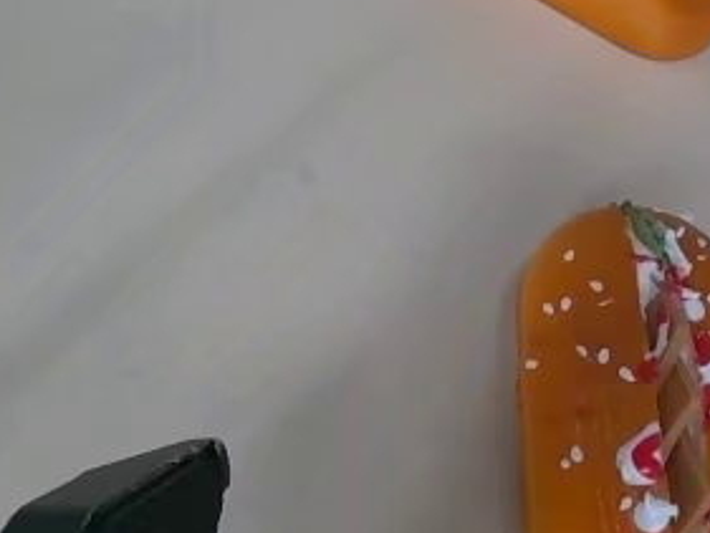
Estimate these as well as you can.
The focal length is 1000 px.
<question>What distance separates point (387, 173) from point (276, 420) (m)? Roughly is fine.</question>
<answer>Roughly 0.06 meters.</answer>
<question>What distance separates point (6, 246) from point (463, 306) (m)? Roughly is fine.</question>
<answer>Roughly 0.09 meters.</answer>
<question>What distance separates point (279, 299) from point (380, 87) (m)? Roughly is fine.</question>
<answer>Roughly 0.06 meters.</answer>
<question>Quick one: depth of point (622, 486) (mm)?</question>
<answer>Its depth is about 154 millimeters.</answer>
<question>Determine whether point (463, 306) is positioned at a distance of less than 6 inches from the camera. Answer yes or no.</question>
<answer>no</answer>
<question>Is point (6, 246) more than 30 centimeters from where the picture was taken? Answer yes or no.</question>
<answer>no</answer>
